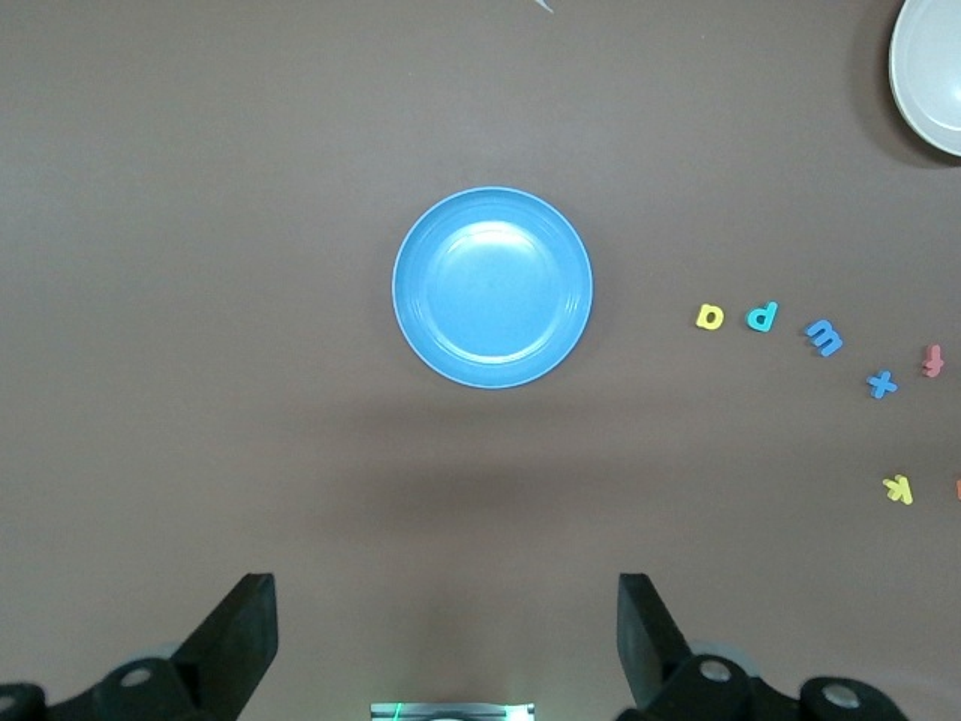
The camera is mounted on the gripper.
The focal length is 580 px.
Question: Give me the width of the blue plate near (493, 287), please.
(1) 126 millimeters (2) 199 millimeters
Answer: (2)

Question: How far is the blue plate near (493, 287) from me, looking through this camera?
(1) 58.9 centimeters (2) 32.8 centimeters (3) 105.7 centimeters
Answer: (1)

